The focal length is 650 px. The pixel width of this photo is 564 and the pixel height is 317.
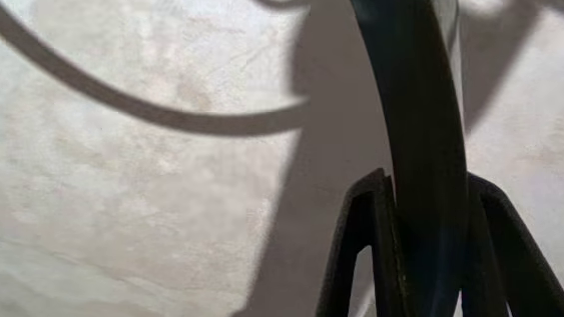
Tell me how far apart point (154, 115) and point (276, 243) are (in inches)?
4.65

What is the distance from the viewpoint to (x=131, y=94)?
1.264ft

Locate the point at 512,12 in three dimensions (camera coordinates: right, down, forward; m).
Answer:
(0.115, -0.073, 0.315)

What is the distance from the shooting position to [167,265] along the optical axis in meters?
0.47

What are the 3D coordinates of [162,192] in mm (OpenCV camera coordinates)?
(-75, 22, 428)

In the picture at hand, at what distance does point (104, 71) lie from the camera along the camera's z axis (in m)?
0.38

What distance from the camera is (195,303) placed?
0.49 metres

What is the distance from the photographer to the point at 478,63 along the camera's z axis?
336mm

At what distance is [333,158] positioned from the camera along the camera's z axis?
390mm

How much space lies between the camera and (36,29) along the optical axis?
0.37 metres

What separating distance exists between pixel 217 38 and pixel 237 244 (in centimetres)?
15.4

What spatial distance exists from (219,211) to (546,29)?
0.23 m

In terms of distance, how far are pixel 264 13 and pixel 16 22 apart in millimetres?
133

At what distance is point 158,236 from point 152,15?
163mm

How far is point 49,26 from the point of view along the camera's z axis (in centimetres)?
36.7

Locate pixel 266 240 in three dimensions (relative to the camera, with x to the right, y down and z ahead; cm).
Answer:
(-0.9, 5.6, 44.1)

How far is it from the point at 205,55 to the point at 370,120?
0.10 m

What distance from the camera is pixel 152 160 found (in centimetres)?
41.4
